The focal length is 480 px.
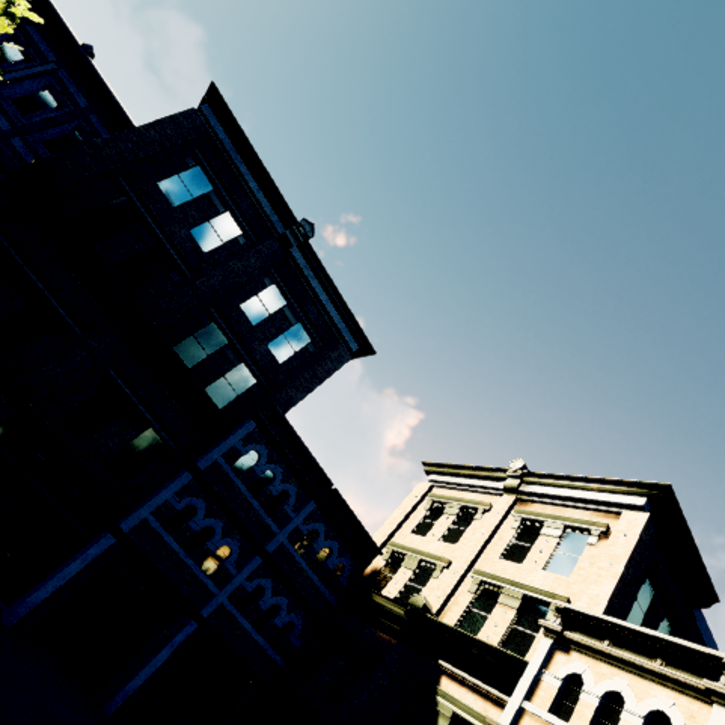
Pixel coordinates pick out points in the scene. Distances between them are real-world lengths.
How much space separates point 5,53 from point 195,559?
1978 cm

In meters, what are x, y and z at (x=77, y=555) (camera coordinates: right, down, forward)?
(-8.52, 5.84, 14.66)

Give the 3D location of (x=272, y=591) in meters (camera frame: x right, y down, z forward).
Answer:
(-3.31, 8.49, 17.49)

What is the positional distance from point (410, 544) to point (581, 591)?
25.4 feet

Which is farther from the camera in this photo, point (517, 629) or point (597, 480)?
point (597, 480)

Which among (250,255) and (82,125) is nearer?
(250,255)

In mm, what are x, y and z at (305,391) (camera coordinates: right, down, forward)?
(-2293, 1230, 19726)

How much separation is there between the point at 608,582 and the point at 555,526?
3184 mm

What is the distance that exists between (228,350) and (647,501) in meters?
15.4

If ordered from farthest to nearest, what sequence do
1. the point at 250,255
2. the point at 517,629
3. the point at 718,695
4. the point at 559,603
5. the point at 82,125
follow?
1. the point at 82,125
2. the point at 250,255
3. the point at 517,629
4. the point at 559,603
5. the point at 718,695

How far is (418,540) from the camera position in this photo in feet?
65.3

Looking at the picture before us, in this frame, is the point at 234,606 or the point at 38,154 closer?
the point at 234,606

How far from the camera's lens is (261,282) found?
19504 millimetres

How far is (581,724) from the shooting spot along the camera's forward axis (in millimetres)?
10041

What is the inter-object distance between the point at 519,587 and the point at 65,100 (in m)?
24.6

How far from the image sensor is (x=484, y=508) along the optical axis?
19.0 m

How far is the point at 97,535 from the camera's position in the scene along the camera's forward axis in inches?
600

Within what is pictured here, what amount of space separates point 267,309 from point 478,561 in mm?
12592

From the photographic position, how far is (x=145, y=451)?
54.3 ft

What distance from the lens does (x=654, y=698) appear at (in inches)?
380

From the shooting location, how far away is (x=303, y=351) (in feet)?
66.2

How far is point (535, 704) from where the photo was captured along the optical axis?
35.9ft

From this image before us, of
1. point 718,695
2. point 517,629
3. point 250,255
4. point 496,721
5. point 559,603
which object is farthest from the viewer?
point 250,255
